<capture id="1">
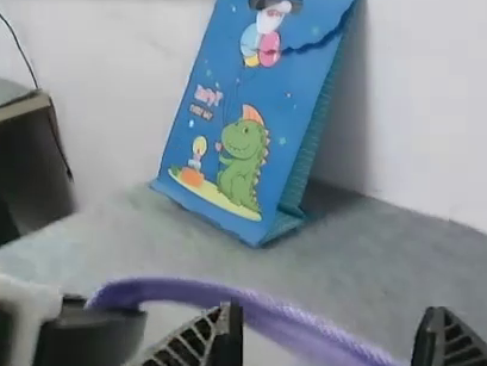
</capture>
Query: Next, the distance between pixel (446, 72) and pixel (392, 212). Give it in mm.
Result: 153 mm.
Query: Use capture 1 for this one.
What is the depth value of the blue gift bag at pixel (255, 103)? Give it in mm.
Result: 570 mm.
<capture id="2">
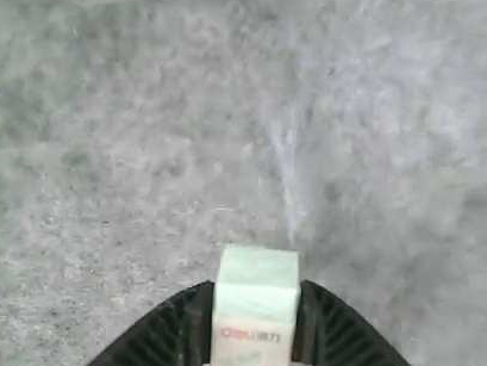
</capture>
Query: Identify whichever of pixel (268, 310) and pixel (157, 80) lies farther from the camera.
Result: Pixel (157, 80).
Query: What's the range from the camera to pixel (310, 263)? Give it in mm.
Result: 167 mm.
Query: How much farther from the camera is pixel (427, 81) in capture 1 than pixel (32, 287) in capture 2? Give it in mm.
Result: 318 mm.
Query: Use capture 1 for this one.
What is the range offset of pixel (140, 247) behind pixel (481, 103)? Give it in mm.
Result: 109 mm.
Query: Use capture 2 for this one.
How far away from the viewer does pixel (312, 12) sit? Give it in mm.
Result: 146 mm.
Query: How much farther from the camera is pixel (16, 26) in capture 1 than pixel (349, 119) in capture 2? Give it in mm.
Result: 1081 mm.
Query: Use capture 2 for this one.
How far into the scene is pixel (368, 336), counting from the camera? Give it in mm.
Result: 110 mm.
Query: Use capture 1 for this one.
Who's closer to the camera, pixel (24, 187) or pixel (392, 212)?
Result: Pixel (392, 212).
